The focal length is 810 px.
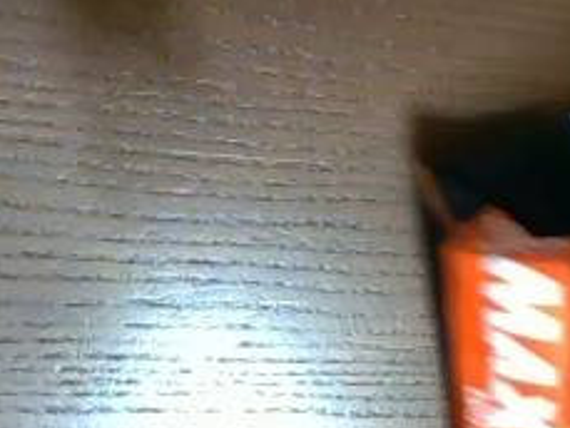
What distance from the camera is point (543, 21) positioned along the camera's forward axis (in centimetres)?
16.2

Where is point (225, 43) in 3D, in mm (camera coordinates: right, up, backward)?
(-10, 32, -158)

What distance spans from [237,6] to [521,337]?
0.08m

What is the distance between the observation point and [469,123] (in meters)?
0.17

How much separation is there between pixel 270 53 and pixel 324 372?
0.231 ft

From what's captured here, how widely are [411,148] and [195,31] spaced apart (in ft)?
0.16

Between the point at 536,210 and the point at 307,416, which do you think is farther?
the point at 307,416

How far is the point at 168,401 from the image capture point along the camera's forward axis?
0.18 m

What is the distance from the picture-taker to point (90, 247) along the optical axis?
6.60 inches

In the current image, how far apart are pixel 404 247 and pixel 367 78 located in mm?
38

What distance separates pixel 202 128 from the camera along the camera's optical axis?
163mm

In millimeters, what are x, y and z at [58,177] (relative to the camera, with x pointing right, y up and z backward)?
(-40, 7, -163)

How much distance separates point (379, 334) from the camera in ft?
0.59

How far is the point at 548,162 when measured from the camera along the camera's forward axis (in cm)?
16.5

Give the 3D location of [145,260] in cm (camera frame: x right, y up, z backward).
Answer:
(-2.6, -0.9, -17.0)

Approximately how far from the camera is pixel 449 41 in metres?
0.16

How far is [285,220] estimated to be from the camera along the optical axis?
17.0 cm

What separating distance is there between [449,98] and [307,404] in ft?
0.24

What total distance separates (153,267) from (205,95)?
1.41 inches
